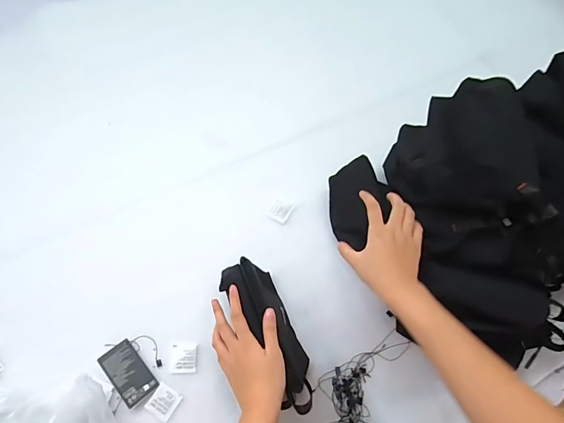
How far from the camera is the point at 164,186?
34.12 inches

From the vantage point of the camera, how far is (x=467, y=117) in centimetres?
47.0

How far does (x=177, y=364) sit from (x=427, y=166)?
1.530 feet

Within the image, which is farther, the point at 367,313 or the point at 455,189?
the point at 367,313

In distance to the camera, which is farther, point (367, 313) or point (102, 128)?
point (102, 128)

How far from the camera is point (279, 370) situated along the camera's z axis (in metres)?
0.460

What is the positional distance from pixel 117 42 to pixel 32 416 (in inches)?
31.26

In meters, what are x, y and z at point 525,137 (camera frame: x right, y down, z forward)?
(0.298, -0.090, 0.452)

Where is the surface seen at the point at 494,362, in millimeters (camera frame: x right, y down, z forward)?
(212, 151, 370)

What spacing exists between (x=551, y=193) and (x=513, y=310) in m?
0.157

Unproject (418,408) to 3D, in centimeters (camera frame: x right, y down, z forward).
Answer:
(19.8, 28.6, 53.7)

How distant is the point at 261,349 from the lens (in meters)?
0.470

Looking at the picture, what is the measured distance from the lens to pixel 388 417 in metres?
0.532

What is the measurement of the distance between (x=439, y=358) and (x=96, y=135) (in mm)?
784

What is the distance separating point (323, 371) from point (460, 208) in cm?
30.6

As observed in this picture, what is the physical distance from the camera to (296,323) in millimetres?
588

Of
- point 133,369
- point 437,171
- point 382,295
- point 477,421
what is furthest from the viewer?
point 133,369

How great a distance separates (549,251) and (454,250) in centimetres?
14.2

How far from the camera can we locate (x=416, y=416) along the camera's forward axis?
0.533 metres

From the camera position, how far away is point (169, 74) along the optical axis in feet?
2.942

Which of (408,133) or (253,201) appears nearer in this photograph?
(408,133)

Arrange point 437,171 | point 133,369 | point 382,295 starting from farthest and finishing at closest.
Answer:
1. point 133,369
2. point 437,171
3. point 382,295

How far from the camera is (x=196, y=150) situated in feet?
2.972
